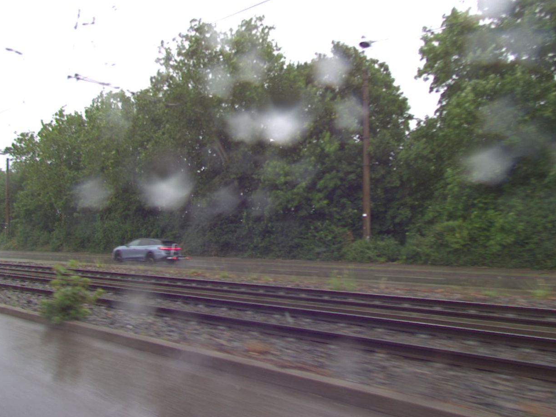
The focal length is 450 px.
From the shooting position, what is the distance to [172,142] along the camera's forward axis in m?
33.2

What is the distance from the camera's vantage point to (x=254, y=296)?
10791 mm

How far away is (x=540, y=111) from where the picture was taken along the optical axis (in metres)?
23.2

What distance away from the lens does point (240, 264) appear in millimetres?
28862

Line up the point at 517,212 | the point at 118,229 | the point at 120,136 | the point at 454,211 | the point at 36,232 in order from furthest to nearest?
the point at 36,232, the point at 118,229, the point at 120,136, the point at 454,211, the point at 517,212

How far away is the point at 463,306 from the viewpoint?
9676mm

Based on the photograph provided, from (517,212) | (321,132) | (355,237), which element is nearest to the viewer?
(517,212)

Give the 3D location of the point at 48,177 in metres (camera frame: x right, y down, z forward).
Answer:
(-23.95, -3.22, 46.04)

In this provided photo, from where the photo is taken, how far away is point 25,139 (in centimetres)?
4768

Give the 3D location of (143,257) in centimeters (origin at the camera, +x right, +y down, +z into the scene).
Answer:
(-793, 282, 2619)

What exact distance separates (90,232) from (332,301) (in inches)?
1530

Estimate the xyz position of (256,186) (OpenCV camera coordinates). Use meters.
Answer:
(-1.57, -1.52, 32.83)

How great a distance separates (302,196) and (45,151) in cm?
3334

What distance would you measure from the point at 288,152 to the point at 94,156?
1782 cm

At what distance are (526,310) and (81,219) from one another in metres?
42.2

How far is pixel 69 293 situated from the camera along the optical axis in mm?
12110

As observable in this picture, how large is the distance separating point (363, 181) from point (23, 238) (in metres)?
42.6

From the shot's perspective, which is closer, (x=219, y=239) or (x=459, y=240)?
(x=459, y=240)

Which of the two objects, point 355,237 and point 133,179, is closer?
point 355,237

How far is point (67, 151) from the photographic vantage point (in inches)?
1844

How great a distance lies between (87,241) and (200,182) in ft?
52.4

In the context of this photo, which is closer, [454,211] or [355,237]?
[454,211]

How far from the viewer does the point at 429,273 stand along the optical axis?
22.2m
